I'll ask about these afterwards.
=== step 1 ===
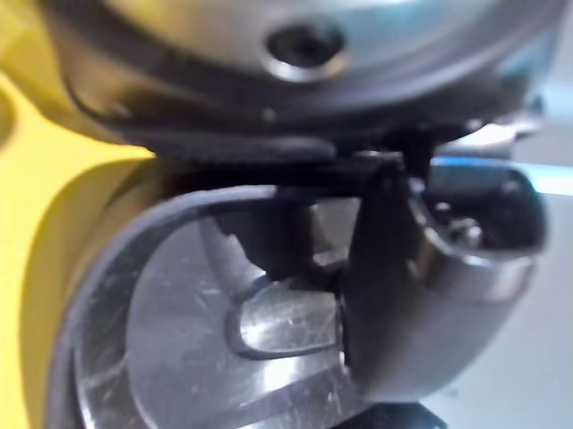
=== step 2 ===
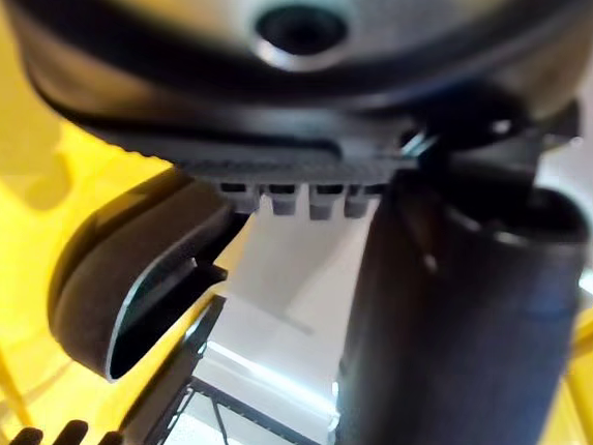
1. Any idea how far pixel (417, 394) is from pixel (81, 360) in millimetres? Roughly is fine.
about 197 mm
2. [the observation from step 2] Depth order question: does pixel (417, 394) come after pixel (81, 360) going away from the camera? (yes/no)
no
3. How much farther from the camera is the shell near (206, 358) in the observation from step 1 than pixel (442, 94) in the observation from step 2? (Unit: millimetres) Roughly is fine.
42 mm
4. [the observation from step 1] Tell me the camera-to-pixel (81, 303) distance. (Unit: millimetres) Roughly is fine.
about 61 mm
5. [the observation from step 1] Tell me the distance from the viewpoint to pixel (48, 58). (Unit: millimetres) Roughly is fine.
about 63 mm
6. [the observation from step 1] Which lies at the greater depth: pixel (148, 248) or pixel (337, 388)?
pixel (337, 388)
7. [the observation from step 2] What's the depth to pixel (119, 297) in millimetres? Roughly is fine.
about 165 mm
